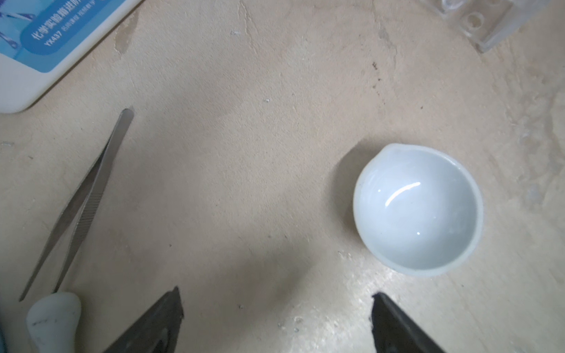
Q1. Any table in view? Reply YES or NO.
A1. YES

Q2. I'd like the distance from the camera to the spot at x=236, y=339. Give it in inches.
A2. 5.8

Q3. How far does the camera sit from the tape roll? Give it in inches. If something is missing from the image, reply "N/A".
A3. N/A

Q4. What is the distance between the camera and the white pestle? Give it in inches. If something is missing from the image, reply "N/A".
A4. 5.2

